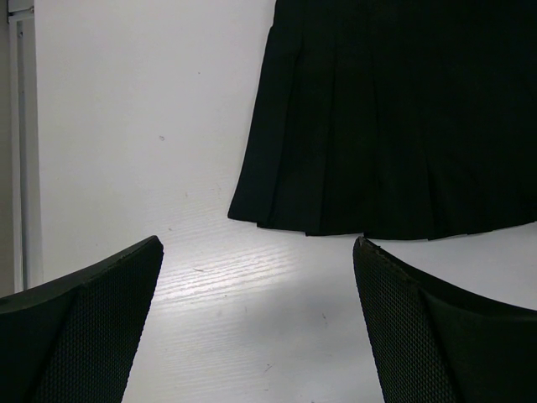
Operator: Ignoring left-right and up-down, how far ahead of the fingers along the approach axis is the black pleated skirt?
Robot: Approximately 23.2 cm.
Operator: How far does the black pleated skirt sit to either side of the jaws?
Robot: About 15.2 cm to the right.
